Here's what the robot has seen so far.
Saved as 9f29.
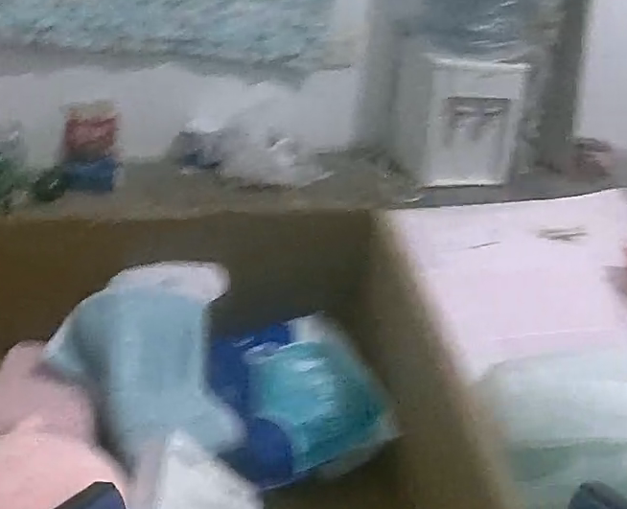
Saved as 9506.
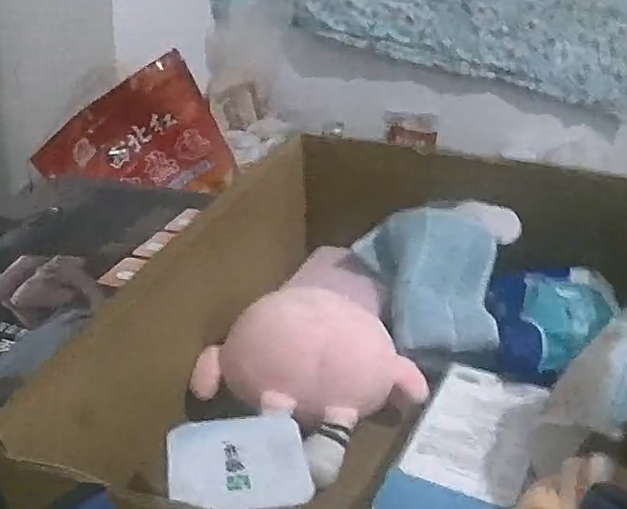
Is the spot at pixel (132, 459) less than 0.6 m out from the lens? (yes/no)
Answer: yes
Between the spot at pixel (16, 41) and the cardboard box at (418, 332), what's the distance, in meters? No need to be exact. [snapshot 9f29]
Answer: 1.66
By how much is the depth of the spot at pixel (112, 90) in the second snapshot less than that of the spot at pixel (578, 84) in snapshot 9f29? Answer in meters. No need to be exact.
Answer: 0.34
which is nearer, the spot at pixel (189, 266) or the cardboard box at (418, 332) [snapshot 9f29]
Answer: cardboard box at (418, 332)
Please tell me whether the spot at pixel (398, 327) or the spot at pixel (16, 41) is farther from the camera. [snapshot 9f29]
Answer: spot at pixel (16, 41)
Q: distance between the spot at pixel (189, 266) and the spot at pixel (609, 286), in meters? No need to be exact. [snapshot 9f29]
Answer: 0.40
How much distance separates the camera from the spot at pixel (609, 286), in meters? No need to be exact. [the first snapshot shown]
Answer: 0.64
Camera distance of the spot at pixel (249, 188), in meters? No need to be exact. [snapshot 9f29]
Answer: 1.80
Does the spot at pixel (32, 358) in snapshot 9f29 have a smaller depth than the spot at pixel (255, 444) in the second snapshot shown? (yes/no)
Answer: no
